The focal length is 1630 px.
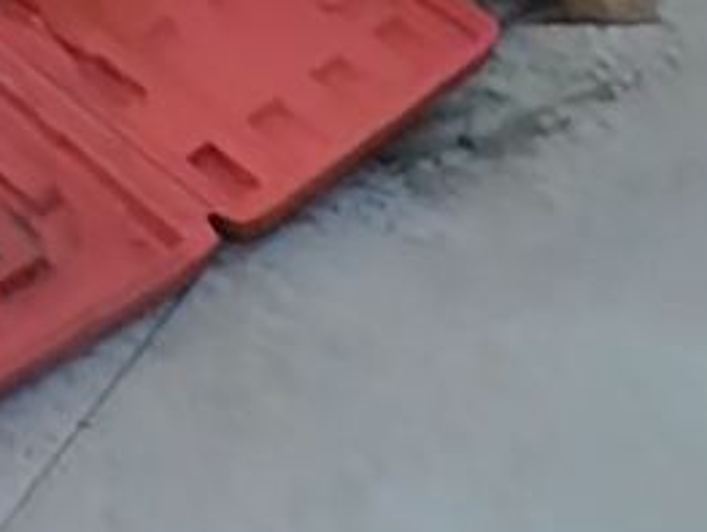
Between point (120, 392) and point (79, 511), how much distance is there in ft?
0.204

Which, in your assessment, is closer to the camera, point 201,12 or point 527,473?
point 527,473

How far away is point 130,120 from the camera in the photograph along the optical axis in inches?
32.11

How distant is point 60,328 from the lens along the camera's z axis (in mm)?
735

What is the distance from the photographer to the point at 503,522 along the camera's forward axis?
0.702 m

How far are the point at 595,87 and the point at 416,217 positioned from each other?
168mm

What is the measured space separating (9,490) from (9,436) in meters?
0.026

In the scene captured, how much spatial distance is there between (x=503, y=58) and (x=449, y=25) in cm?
6.9

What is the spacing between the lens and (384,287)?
0.794 m

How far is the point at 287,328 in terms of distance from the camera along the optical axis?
754mm

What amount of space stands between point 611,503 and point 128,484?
209 mm

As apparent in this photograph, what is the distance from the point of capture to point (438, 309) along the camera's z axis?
797 mm

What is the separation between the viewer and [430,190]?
2.790 ft

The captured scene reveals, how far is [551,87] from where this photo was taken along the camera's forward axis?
0.933m

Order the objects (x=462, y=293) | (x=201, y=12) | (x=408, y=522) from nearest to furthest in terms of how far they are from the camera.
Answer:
(x=408, y=522), (x=462, y=293), (x=201, y=12)

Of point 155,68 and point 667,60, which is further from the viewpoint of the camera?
point 667,60

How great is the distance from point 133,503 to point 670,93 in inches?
16.89

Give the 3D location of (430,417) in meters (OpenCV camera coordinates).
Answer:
(0.034, 0.067, 0.733)

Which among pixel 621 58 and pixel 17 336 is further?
pixel 621 58

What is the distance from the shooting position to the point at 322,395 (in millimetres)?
734

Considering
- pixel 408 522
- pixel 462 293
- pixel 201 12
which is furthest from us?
pixel 201 12

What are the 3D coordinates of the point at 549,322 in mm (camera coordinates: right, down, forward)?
(95, 28, 802)

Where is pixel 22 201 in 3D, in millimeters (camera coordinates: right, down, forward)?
(-156, -31, 762)
